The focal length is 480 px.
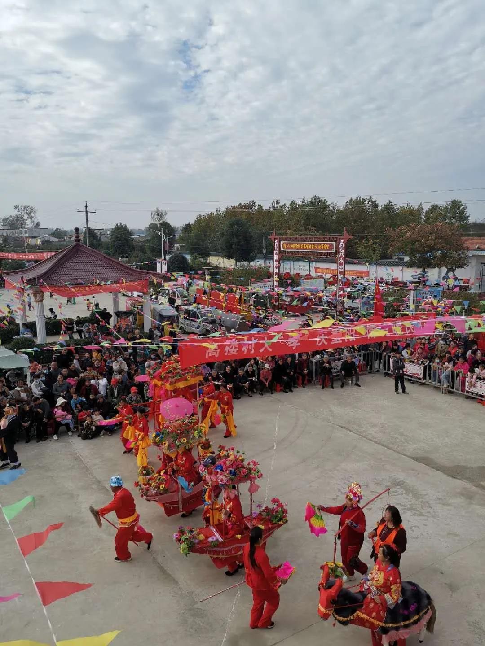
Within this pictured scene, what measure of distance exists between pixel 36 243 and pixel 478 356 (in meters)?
71.0

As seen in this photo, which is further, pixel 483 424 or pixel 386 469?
pixel 483 424

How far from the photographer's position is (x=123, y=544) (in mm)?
6414

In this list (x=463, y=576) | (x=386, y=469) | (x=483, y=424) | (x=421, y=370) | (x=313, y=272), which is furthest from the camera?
(x=313, y=272)

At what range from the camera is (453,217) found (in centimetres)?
5306

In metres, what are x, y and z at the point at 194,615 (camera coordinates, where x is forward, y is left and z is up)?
(5.50, 0.55, -3.33)

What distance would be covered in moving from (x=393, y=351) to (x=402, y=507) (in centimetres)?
881

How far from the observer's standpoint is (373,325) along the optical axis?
9.76 meters

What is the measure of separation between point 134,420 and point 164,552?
313cm

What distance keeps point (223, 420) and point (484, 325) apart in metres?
6.43

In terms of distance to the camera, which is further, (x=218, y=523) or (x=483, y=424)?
(x=483, y=424)

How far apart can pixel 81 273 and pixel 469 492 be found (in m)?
15.3

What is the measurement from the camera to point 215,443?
10594 millimetres

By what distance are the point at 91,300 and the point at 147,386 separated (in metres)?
22.8

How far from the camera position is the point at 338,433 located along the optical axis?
36.0 ft

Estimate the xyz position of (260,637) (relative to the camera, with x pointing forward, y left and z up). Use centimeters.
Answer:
(516, -19, -336)

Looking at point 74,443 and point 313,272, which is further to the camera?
point 313,272

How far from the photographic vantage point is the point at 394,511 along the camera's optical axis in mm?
5371

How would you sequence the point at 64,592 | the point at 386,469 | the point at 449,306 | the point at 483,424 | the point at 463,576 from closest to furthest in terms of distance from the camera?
the point at 64,592, the point at 463,576, the point at 386,469, the point at 483,424, the point at 449,306

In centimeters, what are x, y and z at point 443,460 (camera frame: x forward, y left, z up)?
(962, -400, -273)

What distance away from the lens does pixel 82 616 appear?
214 inches

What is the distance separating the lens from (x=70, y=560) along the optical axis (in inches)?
255

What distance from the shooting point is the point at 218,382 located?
11.6 m
